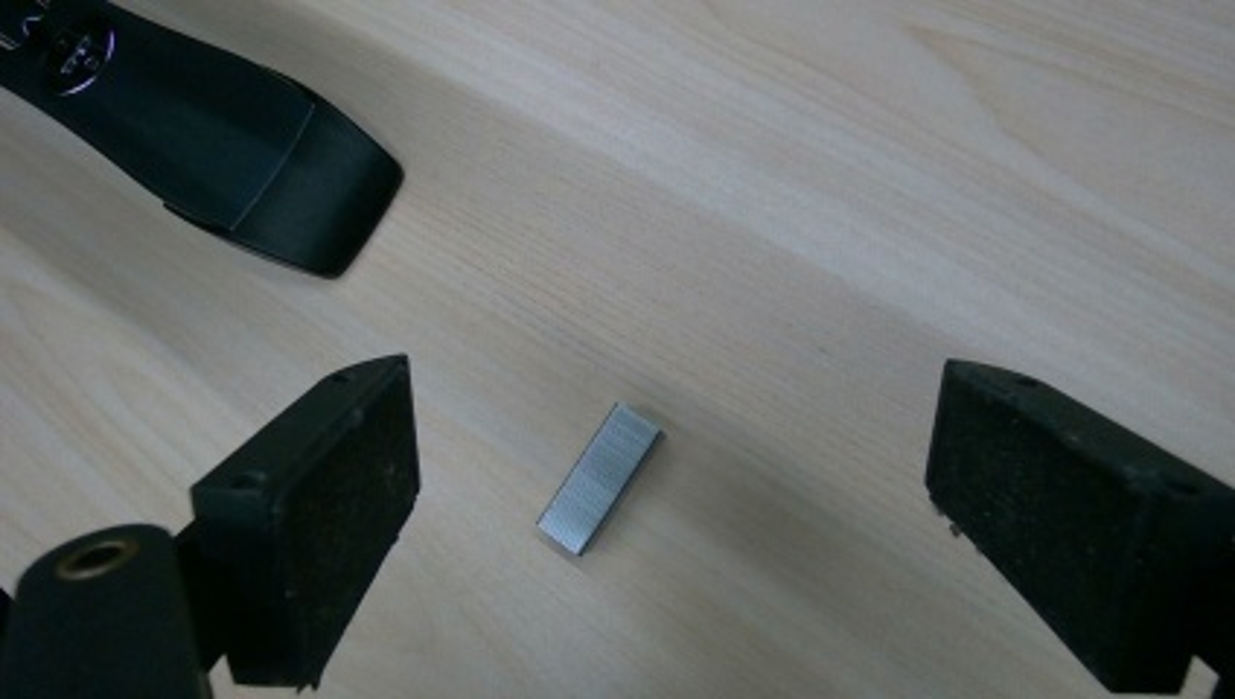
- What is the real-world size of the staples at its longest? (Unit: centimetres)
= 3.3
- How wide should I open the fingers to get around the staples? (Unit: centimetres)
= 1.3
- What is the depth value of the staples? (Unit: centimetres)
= 14.3
